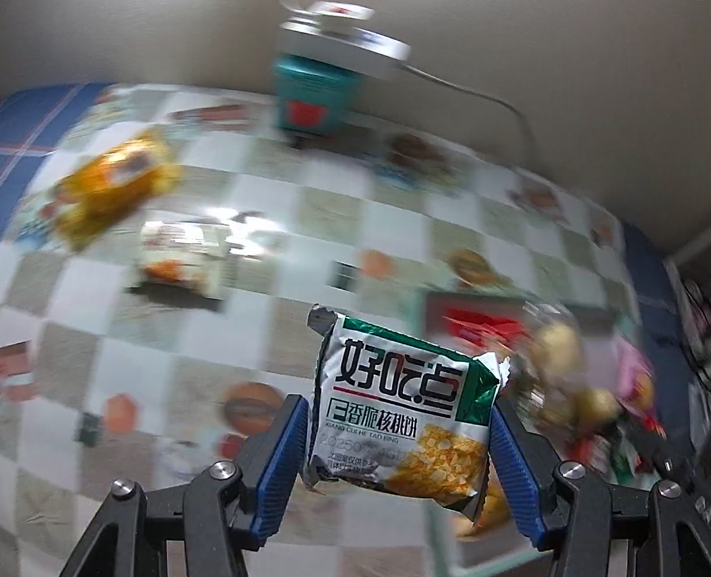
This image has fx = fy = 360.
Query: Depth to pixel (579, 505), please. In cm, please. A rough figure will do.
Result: Its depth is about 5 centimetres.
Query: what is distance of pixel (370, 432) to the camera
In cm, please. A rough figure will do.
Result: About 10 centimetres.
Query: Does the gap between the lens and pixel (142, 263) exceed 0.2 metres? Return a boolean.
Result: true
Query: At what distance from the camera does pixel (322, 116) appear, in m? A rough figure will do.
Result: Roughly 0.35 metres.
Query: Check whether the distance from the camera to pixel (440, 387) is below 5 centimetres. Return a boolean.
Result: false
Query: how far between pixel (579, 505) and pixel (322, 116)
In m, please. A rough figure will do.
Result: It comes to 0.39 metres.
